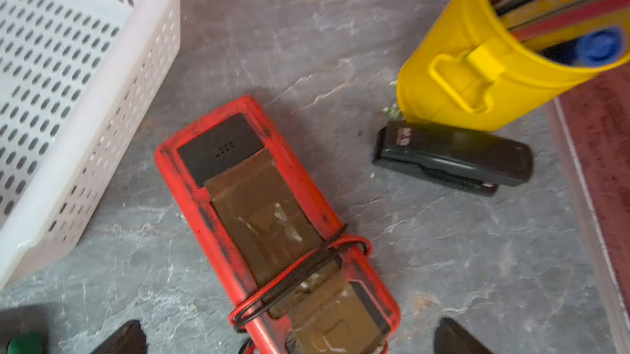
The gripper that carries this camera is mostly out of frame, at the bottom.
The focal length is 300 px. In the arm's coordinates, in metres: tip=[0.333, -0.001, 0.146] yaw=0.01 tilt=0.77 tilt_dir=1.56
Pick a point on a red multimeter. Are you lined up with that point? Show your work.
Red multimeter: pixel (315, 311)
Where the gripper would land, going straight down: (284, 305)
Offset right in the picture ≈ 0.020 m
Offset up in the picture ≈ -0.003 m
Picture right, in the arm's axes = (cos(yaw), sin(yaw)) = (cos(0.01), sin(0.01)) = (1.000, 0.010)
Picture up, in the arm's axes = (-sin(yaw), cos(yaw)) = (-0.010, 1.000)
Move = offset right * picture right + offset up * picture up = 0.020 * (1.000, 0.010) + (-0.003) * (-0.010, 1.000) = (0.020, -0.003) m
Goal = tip + move = (0.333, -0.001) + (0.020, -0.003) = (0.353, -0.004) m
Distance to move = sqrt(0.020^2 + (-0.003)^2) = 0.02022 m
Lined up (within 0.02 m)? 0.02022 >= 0.02, so no
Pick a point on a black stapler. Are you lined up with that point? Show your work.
Black stapler: pixel (468, 160)
Where the gripper would land, going straight down: (284, 305)
Offset right in the picture ≈ 0.130 m
Offset up in the picture ≈ 0.089 m
Picture right, in the arm's axes = (cos(yaw), sin(yaw)) = (cos(0.01), sin(0.01)) = (1.000, 0.010)
Picture up, in the arm's axes = (-sin(yaw), cos(yaw)) = (-0.010, 1.000)
Move = offset right * picture right + offset up * picture up = 0.130 * (1.000, 0.010) + 0.089 * (-0.010, 1.000) = (0.129, 0.090) m
Goal = tip + move = (0.333, -0.001) + (0.129, 0.090) = (0.462, 0.089) m
Distance to move = sqrt(0.129^2 + 0.090^2) = 0.157 m
Lined up (within 0.02 m)? 0.157 >= 0.02, so no
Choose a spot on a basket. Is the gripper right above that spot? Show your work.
Basket: pixel (24, 6)
Where the gripper would land, going straight down: (284, 305)
Offset right in the picture ≈ -0.239 m
Offset up in the picture ≈ 0.230 m
Picture right, in the arm's axes = (cos(yaw), sin(yaw)) = (cos(0.01), sin(0.01)) = (1.000, 0.010)
Picture up, in the arm's axes = (-sin(yaw), cos(yaw)) = (-0.010, 1.000)
Move = offset right * picture right + offset up * picture up = -0.239 * (1.000, 0.010) + 0.230 * (-0.010, 1.000) = (-0.241, 0.228) m
Goal = tip + move = (0.333, -0.001) + (-0.241, 0.228) = (0.092, 0.227) m
Distance to move = sqrt((-0.241)^2 + 0.228^2) = 0.332 m
Lined up (within 0.02 m)? 0.332 >= 0.02, so no
